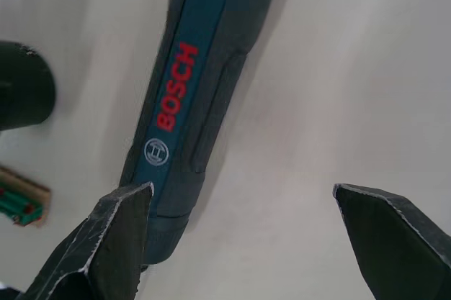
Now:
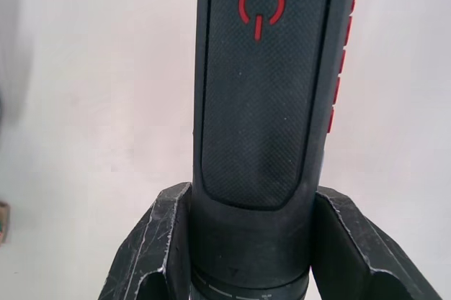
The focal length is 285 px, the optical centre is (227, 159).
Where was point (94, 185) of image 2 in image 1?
hidden
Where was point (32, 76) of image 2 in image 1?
[89, 73]
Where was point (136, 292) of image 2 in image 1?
on the gripper
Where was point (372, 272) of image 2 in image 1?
on the gripper
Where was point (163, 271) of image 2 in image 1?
on the gripper
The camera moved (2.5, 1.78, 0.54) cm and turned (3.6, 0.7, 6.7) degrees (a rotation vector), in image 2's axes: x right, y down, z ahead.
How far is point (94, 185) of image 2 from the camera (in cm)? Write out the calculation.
Match in image 1: hidden, so can't triangulate
Depth by eye ≈ 17.1 cm
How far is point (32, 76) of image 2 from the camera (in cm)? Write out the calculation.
Match in image 1: (89, 73)
Lens distortion: small
Without the rotation = (89, 73) rotated by (-3.6, -0.7, -6.7) degrees = (79, 108)
Shift in x = 79 − 32 = 47 px
Pixels from centre = 79 − 227 = -148 px
Depth = (focal length × move right − pixels from centre × move ahead) ÷ shift = (285 × 2.5 − (-148) × 0.54) ÷ 47 = (712.5 − (-79.92)) ÷ 47 = 792.42 ÷ 47 = 16.9 cm
